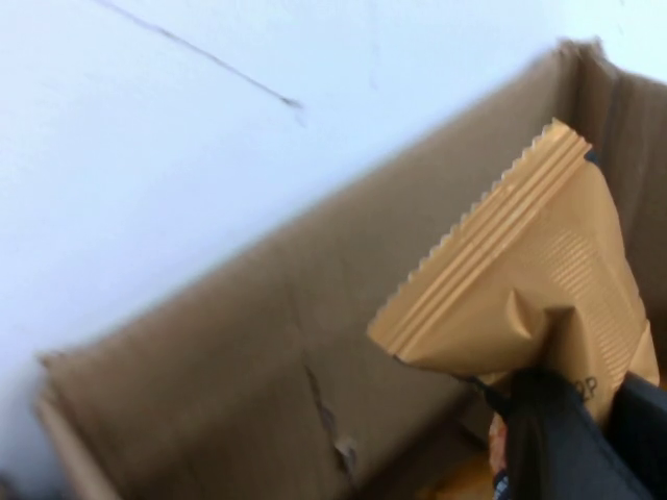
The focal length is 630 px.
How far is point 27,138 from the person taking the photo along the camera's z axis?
17.2 centimetres

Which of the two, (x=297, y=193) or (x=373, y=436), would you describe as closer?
(x=297, y=193)

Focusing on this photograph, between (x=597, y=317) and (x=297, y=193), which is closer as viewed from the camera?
(x=597, y=317)

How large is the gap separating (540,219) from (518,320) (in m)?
0.016

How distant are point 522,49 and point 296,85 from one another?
0.376ft

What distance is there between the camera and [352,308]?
26.1cm

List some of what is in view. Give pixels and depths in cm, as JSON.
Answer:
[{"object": "packet", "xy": [533, 281], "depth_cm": 9.8}]

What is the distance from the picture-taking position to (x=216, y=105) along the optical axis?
202 mm

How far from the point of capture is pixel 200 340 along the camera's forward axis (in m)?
0.220

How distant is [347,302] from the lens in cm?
25.7

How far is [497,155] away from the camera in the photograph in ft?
0.900

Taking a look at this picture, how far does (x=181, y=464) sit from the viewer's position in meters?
0.242

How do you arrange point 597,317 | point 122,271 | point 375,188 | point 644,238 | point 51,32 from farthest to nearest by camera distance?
point 644,238
point 375,188
point 122,271
point 51,32
point 597,317

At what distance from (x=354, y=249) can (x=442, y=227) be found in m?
0.048

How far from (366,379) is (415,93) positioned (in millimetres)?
129

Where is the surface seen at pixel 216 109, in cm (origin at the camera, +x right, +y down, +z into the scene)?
(-3.6, -4.8, 20.2)

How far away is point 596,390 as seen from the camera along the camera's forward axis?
0.101 metres

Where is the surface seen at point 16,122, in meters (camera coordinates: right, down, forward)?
(-0.084, -0.036, 0.169)
